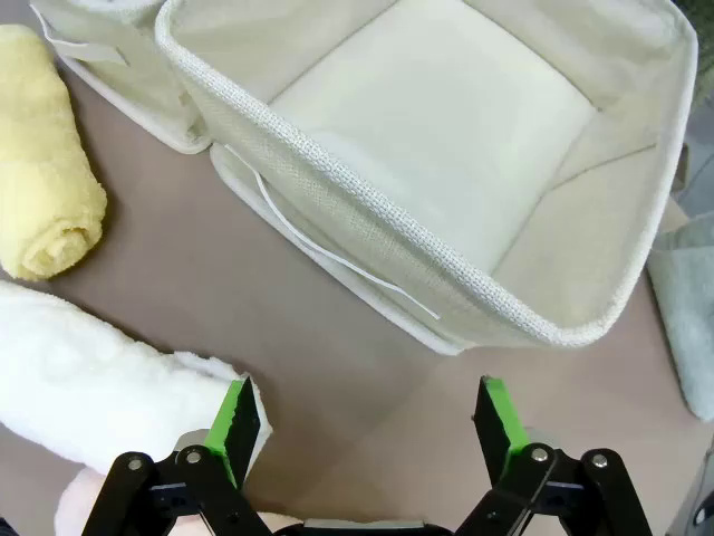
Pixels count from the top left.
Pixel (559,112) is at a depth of 301 millimetres.
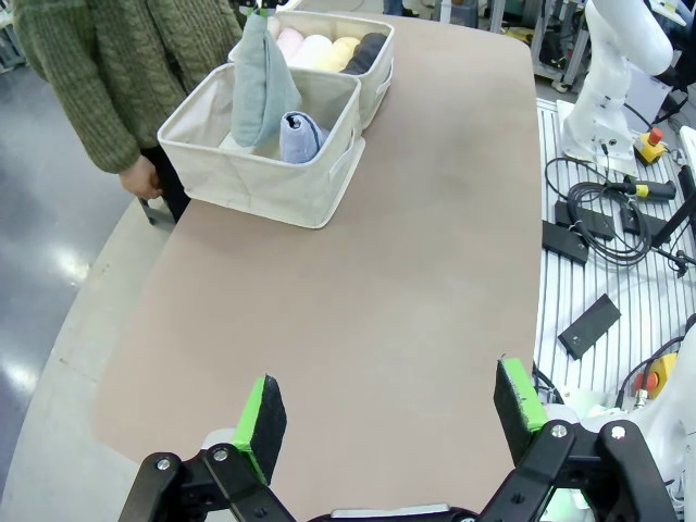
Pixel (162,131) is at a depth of 556 millimetres.
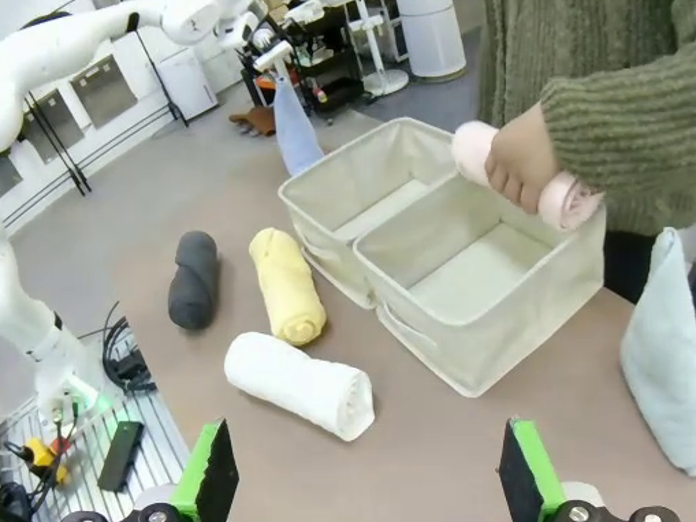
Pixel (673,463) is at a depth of 438 millimetres.
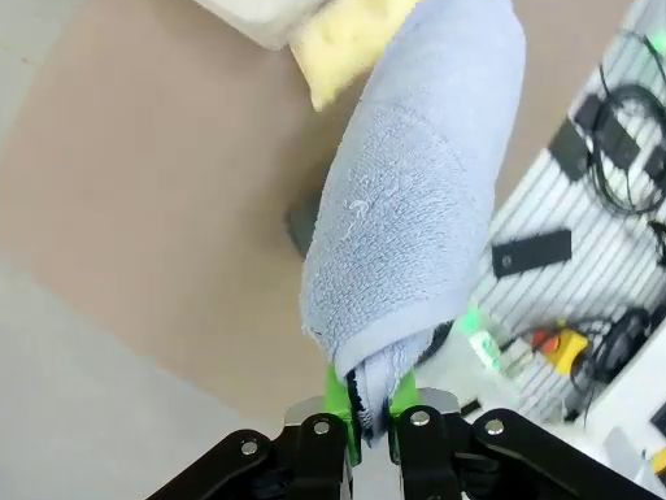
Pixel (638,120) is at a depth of 700 millimetres.
